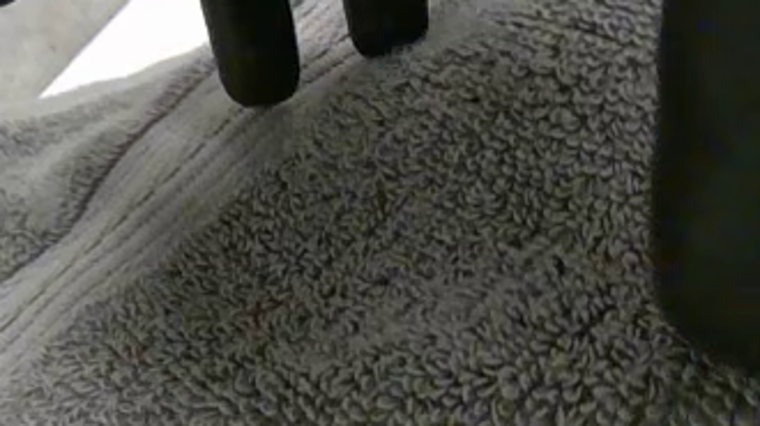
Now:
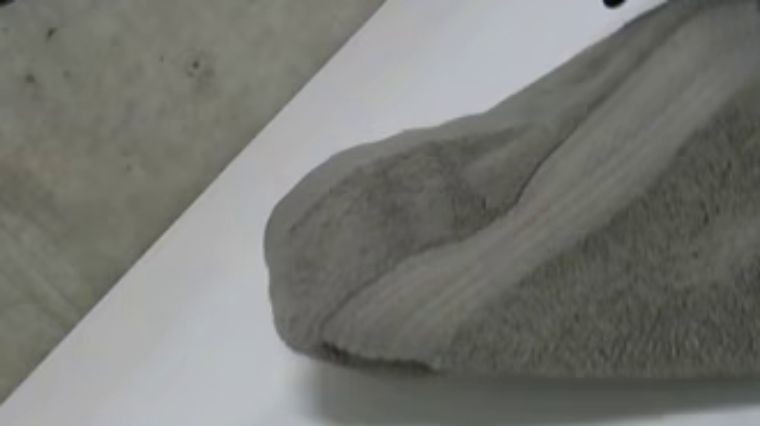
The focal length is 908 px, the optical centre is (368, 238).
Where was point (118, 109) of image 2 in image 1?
out of view
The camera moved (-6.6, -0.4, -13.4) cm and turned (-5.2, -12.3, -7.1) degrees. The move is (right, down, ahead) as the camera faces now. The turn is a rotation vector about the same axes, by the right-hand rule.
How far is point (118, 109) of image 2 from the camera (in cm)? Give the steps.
Match in image 1: out of view, so can't triangulate
Estimated depth ≈ 70.0 cm
